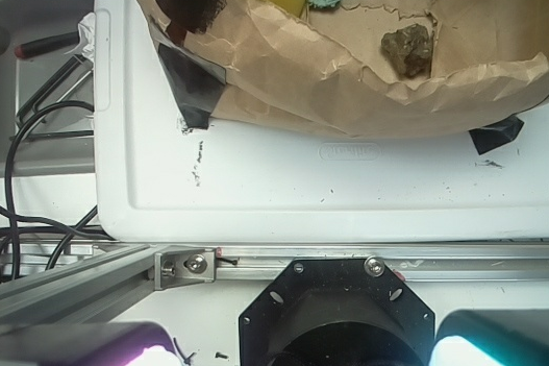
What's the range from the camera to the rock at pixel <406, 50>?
25.8 cm
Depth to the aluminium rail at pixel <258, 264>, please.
28.0 cm
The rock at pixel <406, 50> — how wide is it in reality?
3.5 cm
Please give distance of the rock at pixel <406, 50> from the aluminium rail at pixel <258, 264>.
20.3 cm
